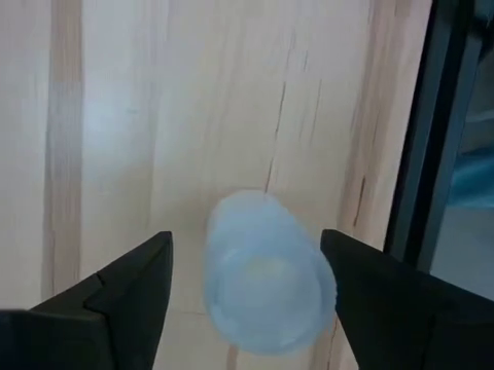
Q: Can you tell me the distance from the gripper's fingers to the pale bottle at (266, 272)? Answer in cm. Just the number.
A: 2.9
